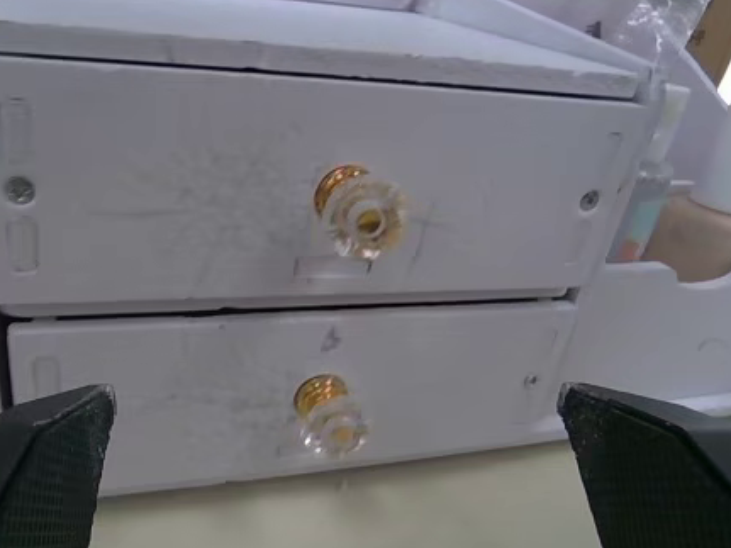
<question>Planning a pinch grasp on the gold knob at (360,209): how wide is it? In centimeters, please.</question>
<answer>The gold knob at (360,209): about 1.7cm.</answer>
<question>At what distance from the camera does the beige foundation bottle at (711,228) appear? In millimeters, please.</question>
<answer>I'd estimate 226mm.</answer>
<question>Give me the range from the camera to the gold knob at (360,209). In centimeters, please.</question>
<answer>I'd say 14.0cm.</answer>
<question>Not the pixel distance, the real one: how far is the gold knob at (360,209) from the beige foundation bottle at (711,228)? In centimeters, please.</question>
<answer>About 15.7cm, straight-line.</answer>
